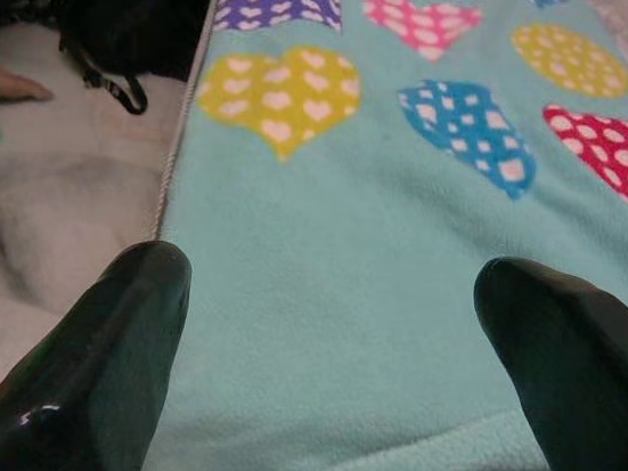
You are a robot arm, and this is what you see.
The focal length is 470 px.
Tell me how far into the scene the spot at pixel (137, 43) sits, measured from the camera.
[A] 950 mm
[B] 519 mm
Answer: [A]
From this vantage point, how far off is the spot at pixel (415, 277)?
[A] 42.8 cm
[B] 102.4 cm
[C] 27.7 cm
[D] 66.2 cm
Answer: [C]
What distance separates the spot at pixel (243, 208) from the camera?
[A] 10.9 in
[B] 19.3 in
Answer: [A]
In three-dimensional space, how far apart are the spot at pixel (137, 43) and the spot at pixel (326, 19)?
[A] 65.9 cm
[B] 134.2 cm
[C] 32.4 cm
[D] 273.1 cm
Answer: [A]
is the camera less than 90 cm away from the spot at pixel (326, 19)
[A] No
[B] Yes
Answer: [B]
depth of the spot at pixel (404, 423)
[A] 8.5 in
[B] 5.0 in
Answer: [A]
